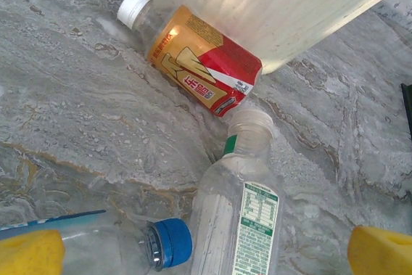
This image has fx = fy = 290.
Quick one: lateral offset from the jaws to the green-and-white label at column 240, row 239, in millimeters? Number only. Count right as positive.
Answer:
24
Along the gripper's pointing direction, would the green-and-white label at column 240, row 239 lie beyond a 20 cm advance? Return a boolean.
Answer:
False
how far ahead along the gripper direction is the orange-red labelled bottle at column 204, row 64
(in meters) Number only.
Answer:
0.172
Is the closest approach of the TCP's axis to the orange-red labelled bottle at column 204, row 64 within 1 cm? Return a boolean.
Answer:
False
